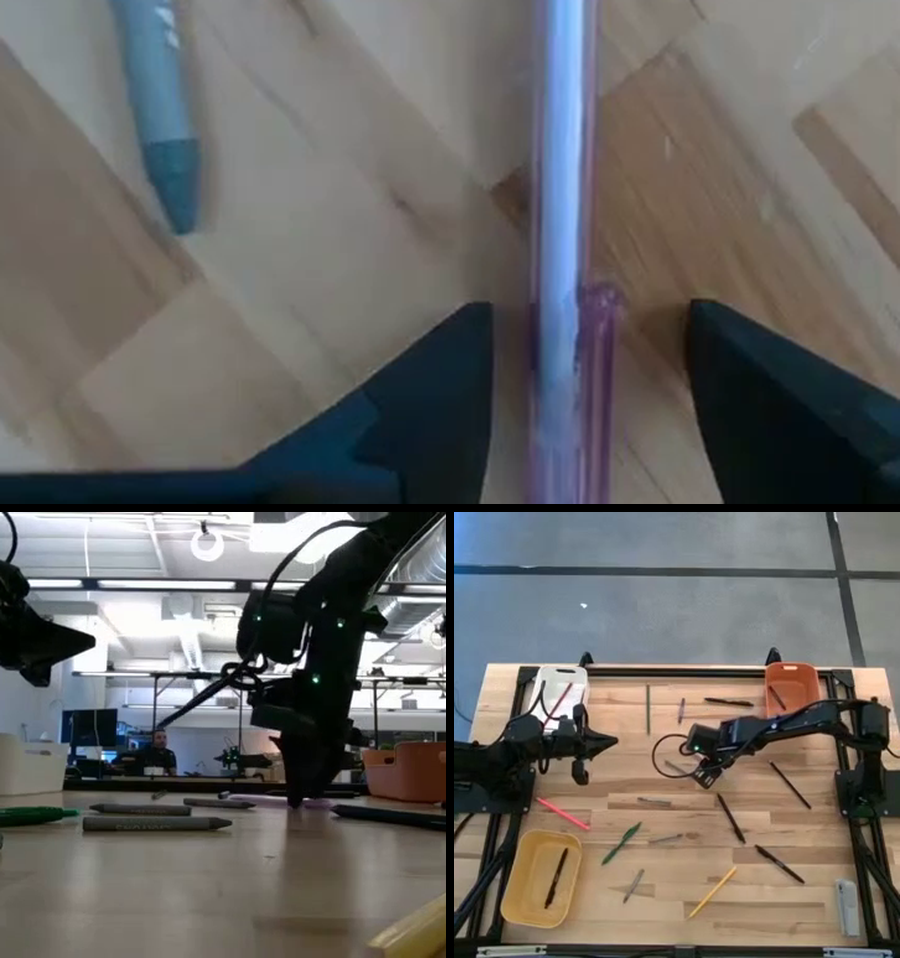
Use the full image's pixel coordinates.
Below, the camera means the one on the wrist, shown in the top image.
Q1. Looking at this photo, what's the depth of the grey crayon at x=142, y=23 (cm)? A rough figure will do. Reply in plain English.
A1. About 10 centimeters.

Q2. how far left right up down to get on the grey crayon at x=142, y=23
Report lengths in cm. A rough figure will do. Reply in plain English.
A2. I'd say 7 centimeters left and 5 centimeters up.

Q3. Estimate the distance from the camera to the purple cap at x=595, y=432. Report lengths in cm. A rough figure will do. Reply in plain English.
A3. I'd estimate 11 centimeters.

